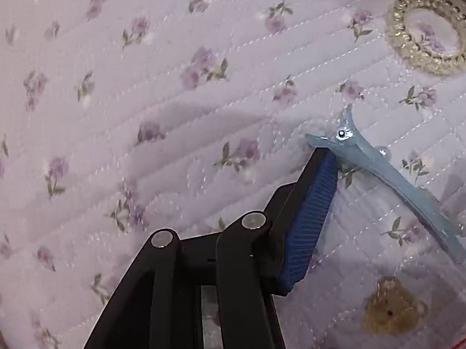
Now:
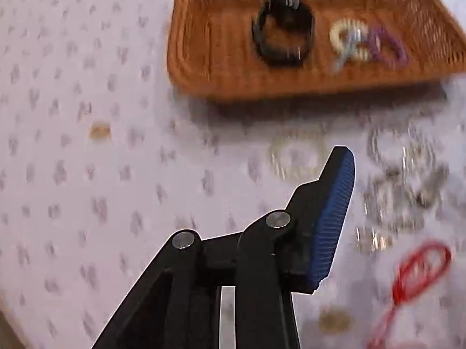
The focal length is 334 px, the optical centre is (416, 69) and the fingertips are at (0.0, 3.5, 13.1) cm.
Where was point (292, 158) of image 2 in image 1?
[422, 32]
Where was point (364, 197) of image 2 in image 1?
out of view
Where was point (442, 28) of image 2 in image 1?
out of view
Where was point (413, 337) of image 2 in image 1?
out of view
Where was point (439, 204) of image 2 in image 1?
out of view
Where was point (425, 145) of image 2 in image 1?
out of view
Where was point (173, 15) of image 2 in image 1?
out of view
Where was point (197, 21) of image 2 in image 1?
out of view
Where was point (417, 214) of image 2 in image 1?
out of view
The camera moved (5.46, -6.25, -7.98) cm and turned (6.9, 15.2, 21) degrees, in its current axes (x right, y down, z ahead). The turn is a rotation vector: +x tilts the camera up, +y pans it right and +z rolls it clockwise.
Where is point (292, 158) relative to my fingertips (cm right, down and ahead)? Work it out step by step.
Match in image 1: (422, 32)
Lens distortion: too large to triangulate
Estimated depth ≈ 24.6 cm
Right of the camera ≈ -9.9 cm
Down from the camera ≈ 7.1 cm
From the fingertips = (right, down, depth) - fingertips = (-9.9, 7.1, 24.6) - (0.0, 3.5, 13.1) = (-9.9, 3.6, 11.5) cm
Would closing now pinch that exact spot? no
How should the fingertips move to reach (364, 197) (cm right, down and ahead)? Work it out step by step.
Match in image 1: out of view, so can't triangulate
Estimated depth ≈ 24.5 cm
Right of the camera ≈ -4.0 cm
Down from the camera ≈ 10.1 cm
From the fingertips = (right, down, depth) - fingertips = (-4.0, 10.1, 24.5) - (0.0, 3.5, 13.1) = (-4.0, 6.6, 11.4) cm
Would closing now pinch that exact spot? no
